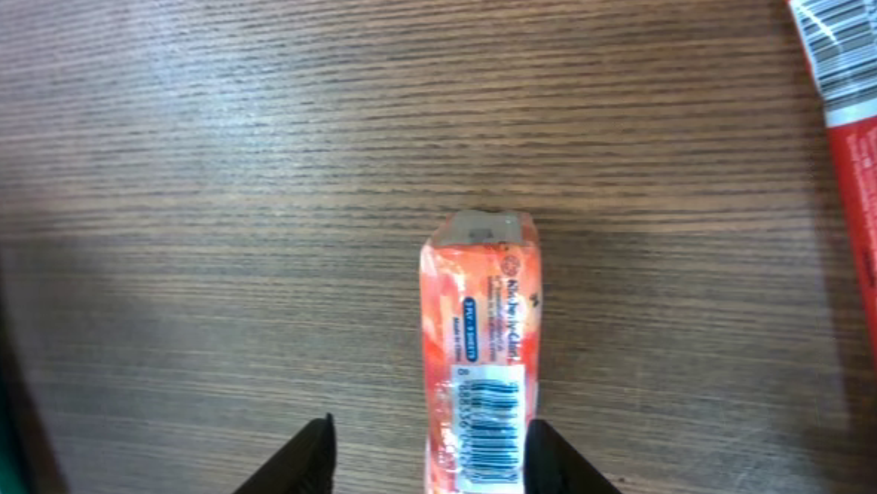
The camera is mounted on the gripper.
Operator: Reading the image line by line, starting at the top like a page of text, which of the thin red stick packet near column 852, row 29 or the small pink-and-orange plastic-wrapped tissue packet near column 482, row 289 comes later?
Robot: The small pink-and-orange plastic-wrapped tissue packet.
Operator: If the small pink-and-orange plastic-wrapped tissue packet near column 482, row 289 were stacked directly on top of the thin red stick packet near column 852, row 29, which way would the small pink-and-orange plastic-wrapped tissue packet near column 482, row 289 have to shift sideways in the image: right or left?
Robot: Right.
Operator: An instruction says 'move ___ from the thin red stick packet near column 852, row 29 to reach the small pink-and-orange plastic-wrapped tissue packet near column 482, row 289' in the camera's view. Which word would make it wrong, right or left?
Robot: Right.
